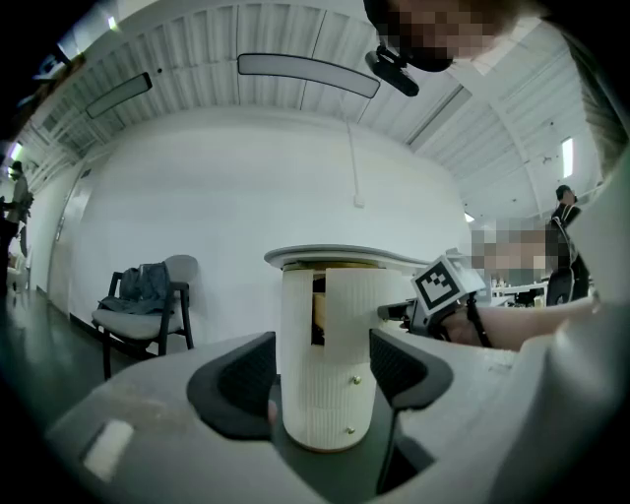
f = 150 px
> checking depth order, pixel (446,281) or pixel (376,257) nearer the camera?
pixel (446,281)
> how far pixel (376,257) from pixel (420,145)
2.07m
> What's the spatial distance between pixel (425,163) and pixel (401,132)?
0.54m
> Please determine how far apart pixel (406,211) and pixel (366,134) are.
1.03m
